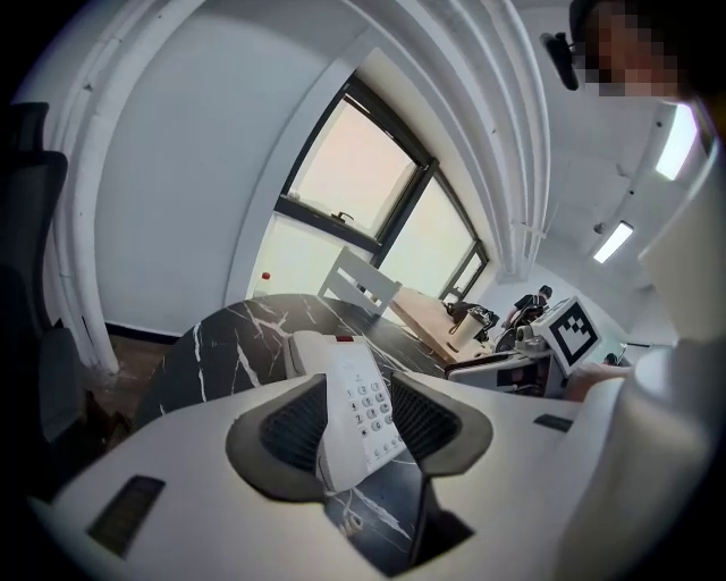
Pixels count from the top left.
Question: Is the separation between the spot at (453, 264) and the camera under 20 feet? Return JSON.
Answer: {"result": true}

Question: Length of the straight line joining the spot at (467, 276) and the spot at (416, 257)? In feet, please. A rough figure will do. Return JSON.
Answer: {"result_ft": 6}

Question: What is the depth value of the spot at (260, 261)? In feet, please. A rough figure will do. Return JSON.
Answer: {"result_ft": 3}

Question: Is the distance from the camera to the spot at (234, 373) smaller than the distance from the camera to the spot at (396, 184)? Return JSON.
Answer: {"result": true}

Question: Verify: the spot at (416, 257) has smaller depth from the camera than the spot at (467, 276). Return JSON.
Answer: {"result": true}

